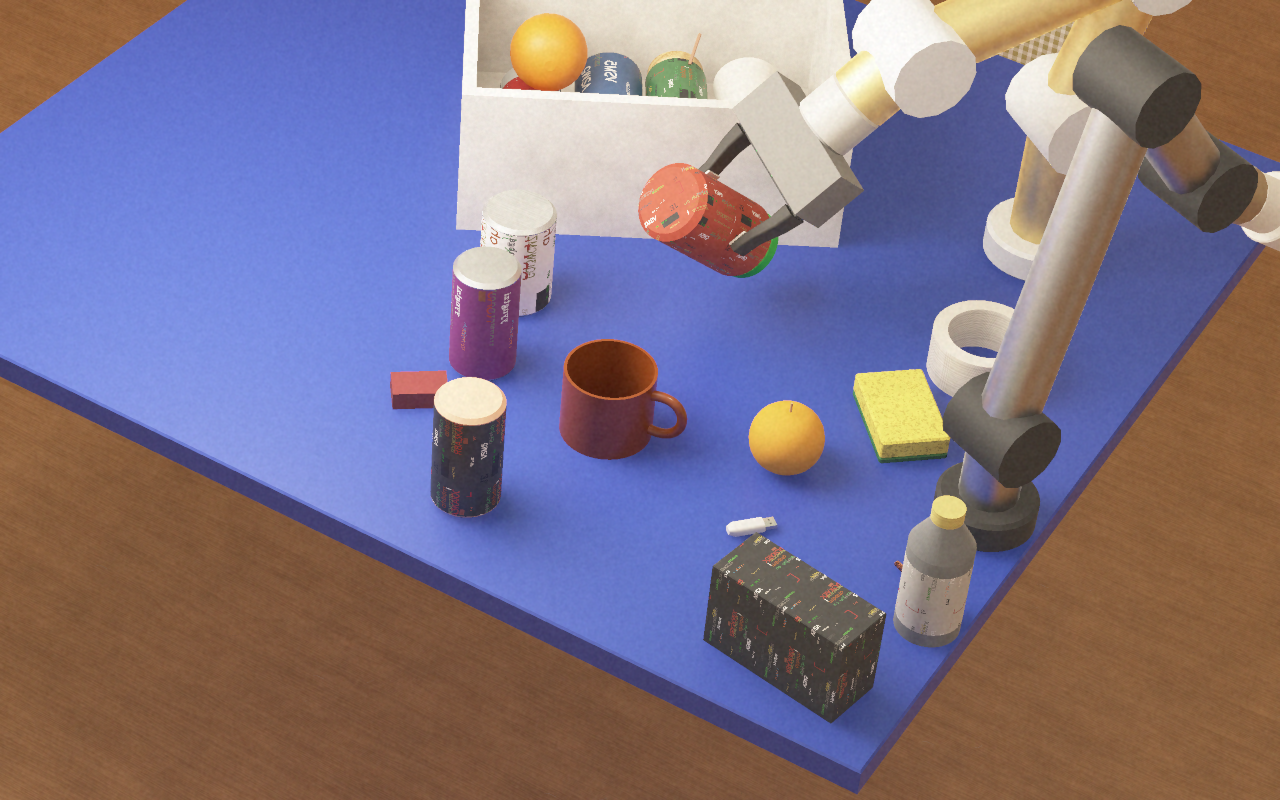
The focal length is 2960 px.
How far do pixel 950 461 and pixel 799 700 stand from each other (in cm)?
36.9

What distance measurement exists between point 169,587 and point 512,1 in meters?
0.940

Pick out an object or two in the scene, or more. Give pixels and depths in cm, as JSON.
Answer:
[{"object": "bottle", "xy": [935, 576], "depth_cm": 260.9}]

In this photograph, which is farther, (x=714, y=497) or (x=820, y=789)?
(x=820, y=789)

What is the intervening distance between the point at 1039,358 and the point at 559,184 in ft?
2.028

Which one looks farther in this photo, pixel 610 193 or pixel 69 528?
pixel 69 528

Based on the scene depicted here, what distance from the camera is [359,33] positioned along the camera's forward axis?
131.49 inches

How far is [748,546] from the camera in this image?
2.611 metres

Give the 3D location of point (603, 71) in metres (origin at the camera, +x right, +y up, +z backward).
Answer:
(-0.039, 0.353, -3.185)

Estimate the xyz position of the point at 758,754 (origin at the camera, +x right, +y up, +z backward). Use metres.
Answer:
(0.143, -0.428, -3.577)

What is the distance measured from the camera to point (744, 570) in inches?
101.87

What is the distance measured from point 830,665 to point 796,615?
0.052 meters

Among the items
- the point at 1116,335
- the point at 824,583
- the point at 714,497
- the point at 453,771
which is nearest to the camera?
the point at 824,583

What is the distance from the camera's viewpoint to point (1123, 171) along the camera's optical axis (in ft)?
8.363

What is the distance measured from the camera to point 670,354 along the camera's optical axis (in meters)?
2.951

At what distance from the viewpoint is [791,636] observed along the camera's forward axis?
2563mm

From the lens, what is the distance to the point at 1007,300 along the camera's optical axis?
3059 millimetres

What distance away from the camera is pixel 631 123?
2.996m
